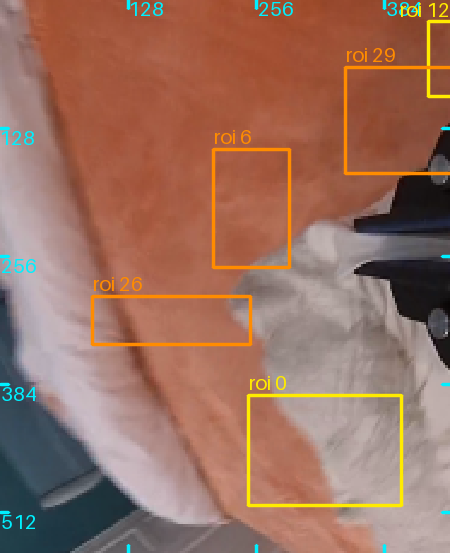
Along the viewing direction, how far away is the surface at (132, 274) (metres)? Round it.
The depth is 0.67 metres.
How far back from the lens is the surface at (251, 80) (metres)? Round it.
Looks like 0.28 metres.
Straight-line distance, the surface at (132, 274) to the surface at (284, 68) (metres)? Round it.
0.49 metres
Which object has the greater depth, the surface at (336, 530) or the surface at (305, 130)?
I think the surface at (336, 530).
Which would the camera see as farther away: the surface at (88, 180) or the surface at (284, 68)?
That's the surface at (88, 180).
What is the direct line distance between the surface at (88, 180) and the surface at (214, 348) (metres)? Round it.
About 0.38 metres.
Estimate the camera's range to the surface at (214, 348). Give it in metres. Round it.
It's 0.55 metres away.
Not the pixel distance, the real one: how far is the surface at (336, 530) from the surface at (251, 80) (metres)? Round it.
It comes to 0.68 metres.
